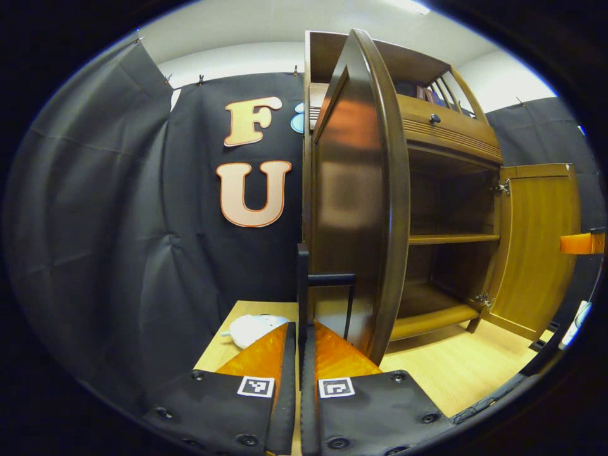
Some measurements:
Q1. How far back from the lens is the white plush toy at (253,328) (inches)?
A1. approx. 18.8 inches

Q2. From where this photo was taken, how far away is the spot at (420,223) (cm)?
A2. approx. 65.5 centimeters

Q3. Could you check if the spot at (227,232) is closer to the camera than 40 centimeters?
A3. no

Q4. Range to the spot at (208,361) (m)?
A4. approx. 0.373 meters

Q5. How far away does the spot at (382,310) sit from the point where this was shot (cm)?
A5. approx. 10.9 centimeters

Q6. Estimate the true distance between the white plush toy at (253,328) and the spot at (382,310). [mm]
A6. approx. 482 millimeters

